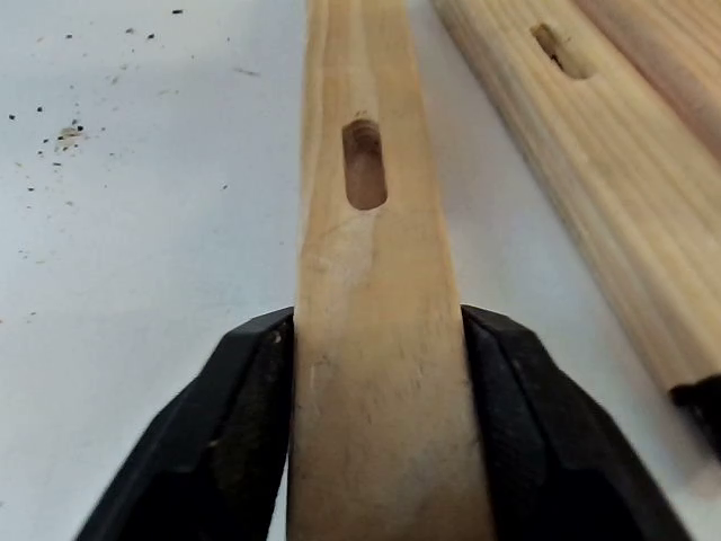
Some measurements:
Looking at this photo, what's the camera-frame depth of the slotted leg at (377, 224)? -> ~0.091 meters.
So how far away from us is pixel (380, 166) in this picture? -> ~0.103 meters.
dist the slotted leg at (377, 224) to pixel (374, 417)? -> ~0.049 meters.
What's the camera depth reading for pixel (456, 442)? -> ~0.068 meters.
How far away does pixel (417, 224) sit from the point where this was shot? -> ~0.091 meters.
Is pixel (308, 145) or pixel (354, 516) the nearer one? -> Pixel (354, 516).
